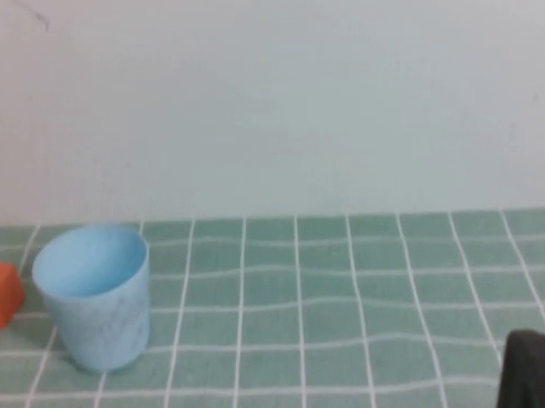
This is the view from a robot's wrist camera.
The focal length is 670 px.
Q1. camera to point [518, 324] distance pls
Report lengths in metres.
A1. 0.527 metres

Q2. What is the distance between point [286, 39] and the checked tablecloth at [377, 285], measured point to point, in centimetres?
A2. 21.9 centimetres

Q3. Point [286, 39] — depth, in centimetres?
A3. 54.1 centimetres

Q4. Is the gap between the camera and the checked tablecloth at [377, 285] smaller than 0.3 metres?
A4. no

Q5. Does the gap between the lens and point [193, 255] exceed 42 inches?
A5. no

